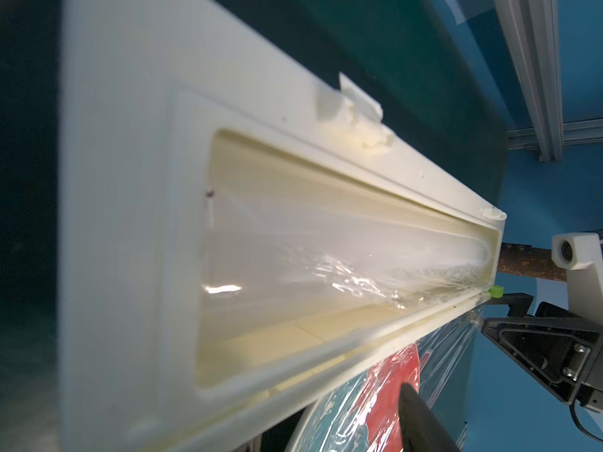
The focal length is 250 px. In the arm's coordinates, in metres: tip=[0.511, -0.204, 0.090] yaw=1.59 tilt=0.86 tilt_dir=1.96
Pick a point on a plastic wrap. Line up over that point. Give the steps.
Plastic wrap: at (351, 421)
Spot straight below the gripper: (331, 382)
Offset right in the image ~ 0.095 m
Offset up in the image ~ -0.128 m
Image right, in the arm's axes = (cos(yaw), sin(yaw)) = (cos(1.59), sin(1.59)) = (-0.019, 1.000)
Image up, in the arm's axes = (-sin(yaw), cos(yaw)) = (-1.000, -0.019)
Move = offset right * image right + offset up * image up = 0.095 * (-0.019, 1.000) + (-0.128) * (-1.000, -0.019) = (0.126, 0.097) m
New position = tip + move = (0.511, -0.204) + (0.126, 0.097) = (0.637, -0.107) m
Distance to move = sqrt(0.126**2 + 0.097**2) = 0.159 m
Already lined up (within 0.02 m)? 0.159 >= 0.02, so no
